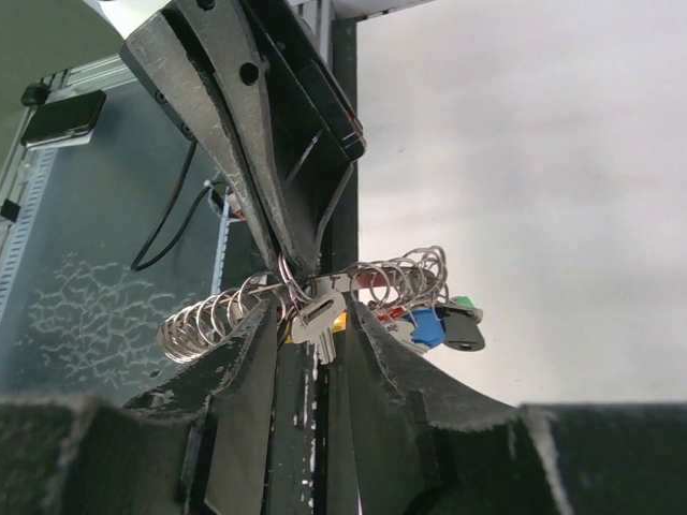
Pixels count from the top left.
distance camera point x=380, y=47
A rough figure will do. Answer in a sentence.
The distance between the lens and point x=380, y=47 is 24 inches.
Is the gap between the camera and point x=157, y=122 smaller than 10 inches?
No
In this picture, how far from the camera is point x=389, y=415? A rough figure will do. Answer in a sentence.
The picture puts point x=389, y=415 at a depth of 3 inches.
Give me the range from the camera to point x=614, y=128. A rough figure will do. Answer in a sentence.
Point x=614, y=128 has a depth from the camera of 18 inches.
